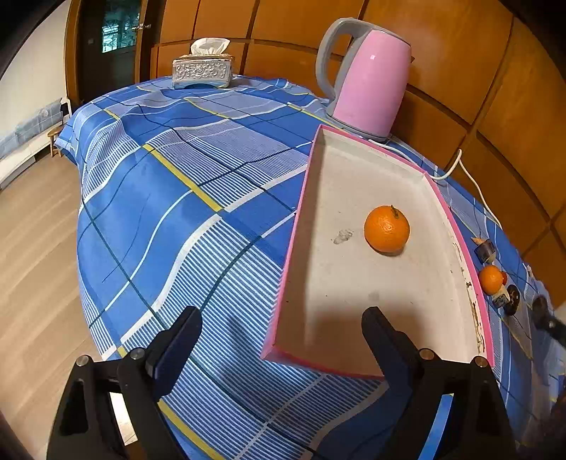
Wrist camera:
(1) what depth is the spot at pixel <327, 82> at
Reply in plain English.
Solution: The camera is 32.2 cm from the spot at pixel <327, 82>.
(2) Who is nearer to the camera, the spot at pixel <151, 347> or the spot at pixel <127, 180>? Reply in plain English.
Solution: The spot at pixel <151, 347> is nearer the lens.
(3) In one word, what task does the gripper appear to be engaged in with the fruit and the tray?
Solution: Placing
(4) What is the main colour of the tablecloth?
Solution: Predominantly blue
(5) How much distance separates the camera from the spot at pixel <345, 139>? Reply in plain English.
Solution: Maybe 27.9 cm.
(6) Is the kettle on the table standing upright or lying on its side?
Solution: The kettle is standing upright.
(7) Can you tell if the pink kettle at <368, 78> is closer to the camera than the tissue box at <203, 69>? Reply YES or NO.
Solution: YES
